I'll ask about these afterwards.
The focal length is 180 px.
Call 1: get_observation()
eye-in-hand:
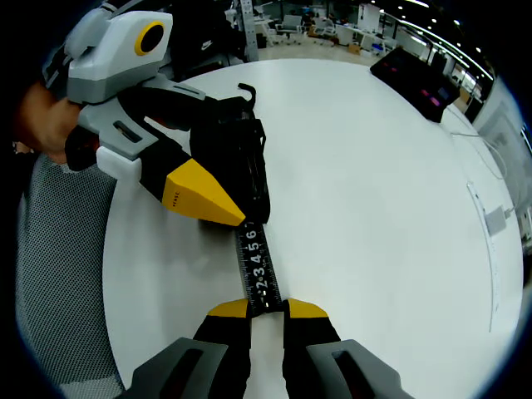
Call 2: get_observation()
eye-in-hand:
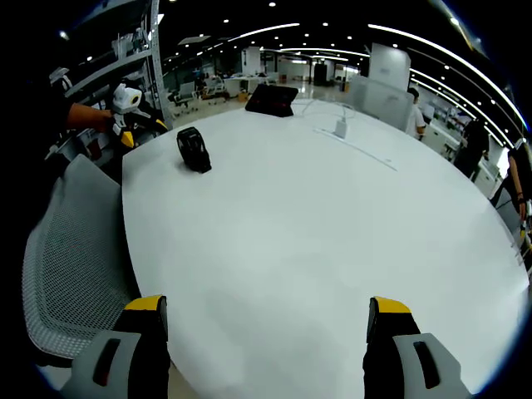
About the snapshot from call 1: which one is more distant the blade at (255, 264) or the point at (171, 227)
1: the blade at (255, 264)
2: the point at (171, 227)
2
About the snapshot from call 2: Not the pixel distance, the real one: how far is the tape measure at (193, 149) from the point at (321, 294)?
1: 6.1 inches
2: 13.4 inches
2
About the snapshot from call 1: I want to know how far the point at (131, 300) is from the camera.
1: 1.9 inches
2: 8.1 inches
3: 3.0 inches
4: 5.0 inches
4
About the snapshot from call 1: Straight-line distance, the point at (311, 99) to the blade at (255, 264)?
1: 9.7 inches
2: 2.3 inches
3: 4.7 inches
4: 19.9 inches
1
